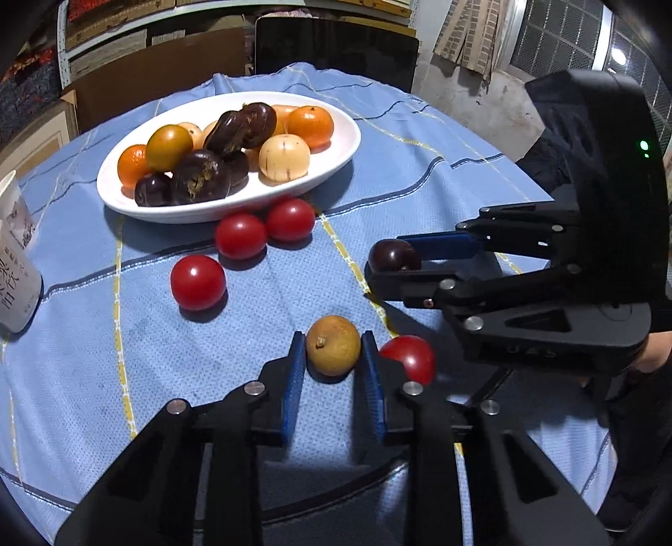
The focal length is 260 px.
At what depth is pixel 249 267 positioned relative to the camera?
0.501 ft

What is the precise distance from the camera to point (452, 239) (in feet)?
0.47

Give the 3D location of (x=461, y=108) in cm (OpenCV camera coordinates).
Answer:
(77.2, -100.8, 115.6)

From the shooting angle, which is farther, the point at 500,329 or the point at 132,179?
the point at 132,179

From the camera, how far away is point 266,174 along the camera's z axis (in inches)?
7.19

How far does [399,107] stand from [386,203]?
239mm

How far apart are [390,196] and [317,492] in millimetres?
219

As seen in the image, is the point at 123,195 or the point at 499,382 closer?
the point at 499,382

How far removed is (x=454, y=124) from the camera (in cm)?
35.5

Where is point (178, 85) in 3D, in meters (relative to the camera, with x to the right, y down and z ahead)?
(-0.675, -0.841, 0.748)

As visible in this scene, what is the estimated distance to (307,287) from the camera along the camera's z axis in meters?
0.15

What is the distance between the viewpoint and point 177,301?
4.56 inches

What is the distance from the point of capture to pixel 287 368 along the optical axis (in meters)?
0.09

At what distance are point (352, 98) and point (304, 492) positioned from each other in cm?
51.0

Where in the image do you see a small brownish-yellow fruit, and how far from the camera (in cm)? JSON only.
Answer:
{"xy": [333, 345], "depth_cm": 10.9}

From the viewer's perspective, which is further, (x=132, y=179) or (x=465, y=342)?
(x=132, y=179)

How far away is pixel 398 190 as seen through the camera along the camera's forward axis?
0.22 meters

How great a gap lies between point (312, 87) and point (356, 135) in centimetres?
31.3
